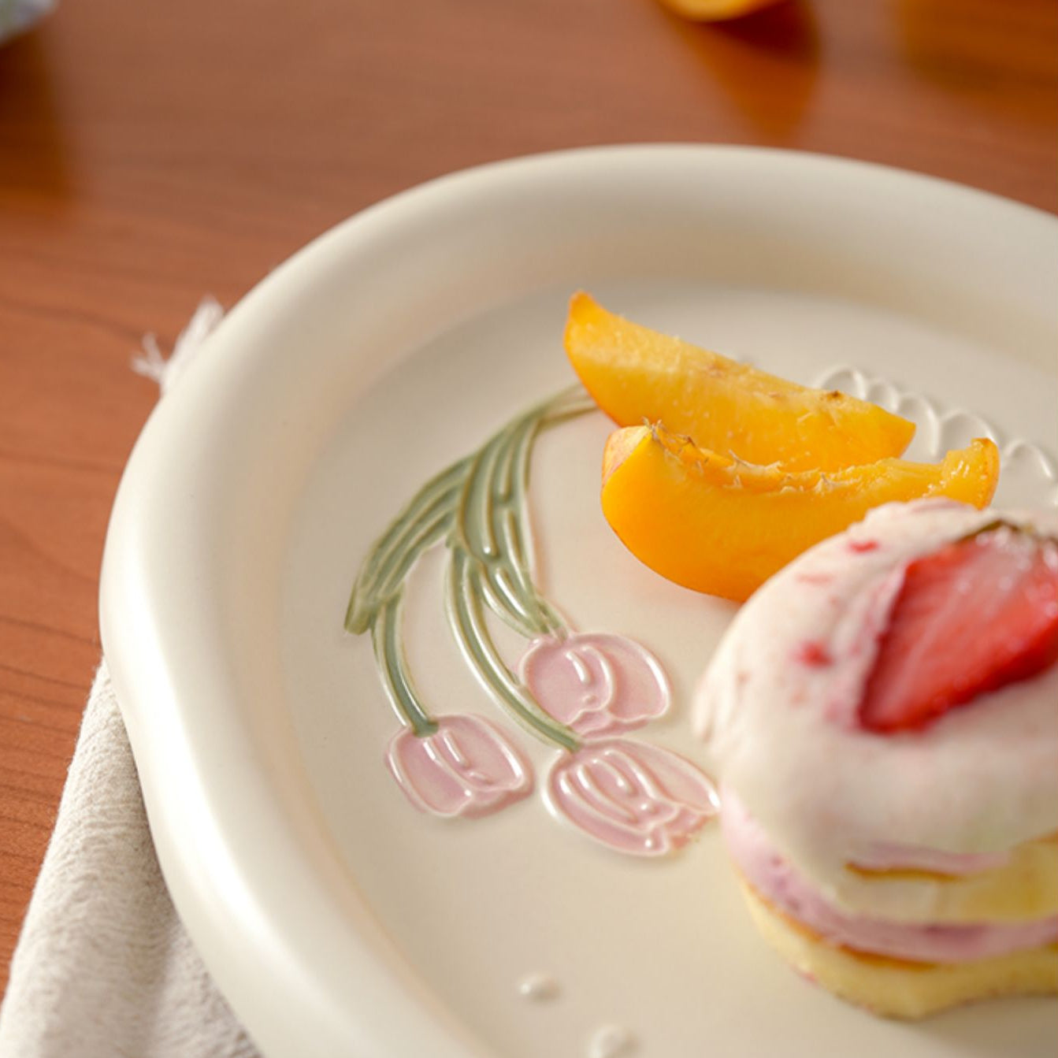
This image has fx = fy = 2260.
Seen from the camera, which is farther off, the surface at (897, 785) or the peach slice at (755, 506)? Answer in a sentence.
The peach slice at (755, 506) is the farther one.

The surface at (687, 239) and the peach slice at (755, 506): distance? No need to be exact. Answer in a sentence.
They're about 9 cm apart.

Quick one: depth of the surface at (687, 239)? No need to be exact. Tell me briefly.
Around 40 cm.

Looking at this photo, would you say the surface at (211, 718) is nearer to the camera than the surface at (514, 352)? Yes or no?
Yes.

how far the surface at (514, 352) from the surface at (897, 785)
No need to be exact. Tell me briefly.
Estimated: 14 cm.

